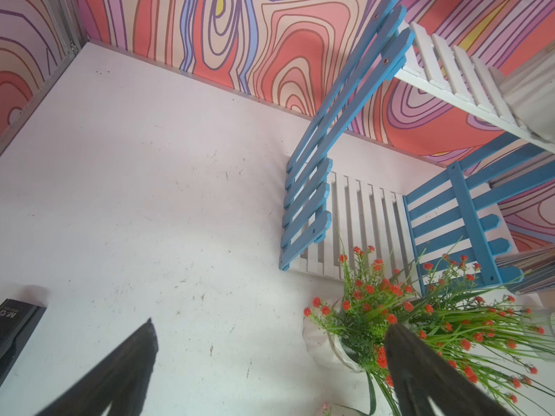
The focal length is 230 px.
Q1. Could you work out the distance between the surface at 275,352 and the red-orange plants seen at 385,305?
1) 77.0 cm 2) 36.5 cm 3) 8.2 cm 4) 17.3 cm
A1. 4)

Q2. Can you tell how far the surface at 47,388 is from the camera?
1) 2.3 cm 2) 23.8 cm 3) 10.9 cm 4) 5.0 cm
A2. 2)

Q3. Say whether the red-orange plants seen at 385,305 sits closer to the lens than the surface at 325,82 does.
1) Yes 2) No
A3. 1)

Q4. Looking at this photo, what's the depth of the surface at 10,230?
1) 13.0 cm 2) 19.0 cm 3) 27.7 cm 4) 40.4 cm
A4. 3)

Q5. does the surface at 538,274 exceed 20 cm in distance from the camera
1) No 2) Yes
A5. 2)

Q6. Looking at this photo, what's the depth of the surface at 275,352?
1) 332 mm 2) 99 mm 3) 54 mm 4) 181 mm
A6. 1)

